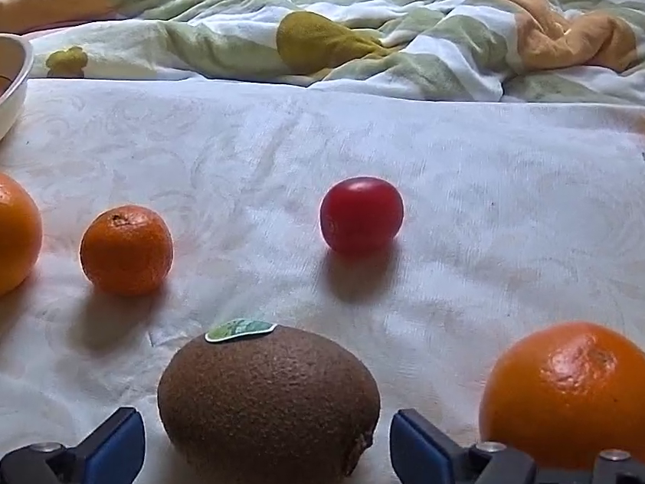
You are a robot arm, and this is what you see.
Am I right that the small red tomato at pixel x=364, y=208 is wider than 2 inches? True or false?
false
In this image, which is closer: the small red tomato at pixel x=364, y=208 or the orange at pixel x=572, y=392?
the orange
